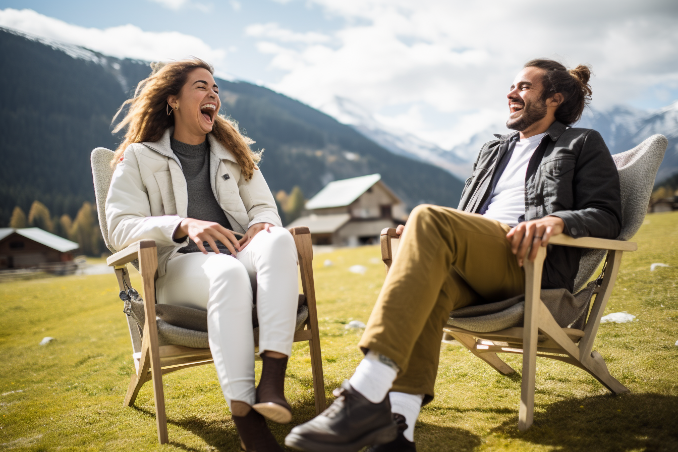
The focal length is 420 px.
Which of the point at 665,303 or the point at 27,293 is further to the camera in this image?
the point at 27,293

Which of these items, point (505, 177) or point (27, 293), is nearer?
point (505, 177)

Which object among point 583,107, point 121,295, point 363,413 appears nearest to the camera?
point 363,413

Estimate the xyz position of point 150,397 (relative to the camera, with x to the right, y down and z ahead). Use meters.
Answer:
(-1.38, 1.26, 3.09)

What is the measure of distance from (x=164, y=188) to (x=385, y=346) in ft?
6.01

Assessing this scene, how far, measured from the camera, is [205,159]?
118 inches

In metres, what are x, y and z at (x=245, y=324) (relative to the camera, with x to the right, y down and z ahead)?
(-0.43, 0.45, 1.95)

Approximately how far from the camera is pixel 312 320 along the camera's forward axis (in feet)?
7.82

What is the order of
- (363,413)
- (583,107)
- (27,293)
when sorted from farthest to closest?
1. (27,293)
2. (583,107)
3. (363,413)

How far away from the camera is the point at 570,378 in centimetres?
280

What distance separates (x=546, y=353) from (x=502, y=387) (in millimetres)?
414

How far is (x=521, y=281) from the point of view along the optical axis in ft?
7.03

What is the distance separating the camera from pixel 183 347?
2.16 m

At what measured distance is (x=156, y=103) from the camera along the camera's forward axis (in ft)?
9.68

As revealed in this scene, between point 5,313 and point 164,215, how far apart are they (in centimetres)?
854

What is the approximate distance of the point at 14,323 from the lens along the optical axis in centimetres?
800

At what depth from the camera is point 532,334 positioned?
1.99 meters

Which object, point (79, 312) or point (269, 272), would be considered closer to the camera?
point (269, 272)

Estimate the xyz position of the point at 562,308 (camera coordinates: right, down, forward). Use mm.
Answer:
(1191, 439, 2246)

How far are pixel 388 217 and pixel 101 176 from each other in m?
32.0

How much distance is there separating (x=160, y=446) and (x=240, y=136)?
2004mm

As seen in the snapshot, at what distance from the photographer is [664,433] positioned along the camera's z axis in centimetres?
182

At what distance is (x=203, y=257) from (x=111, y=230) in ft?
2.12
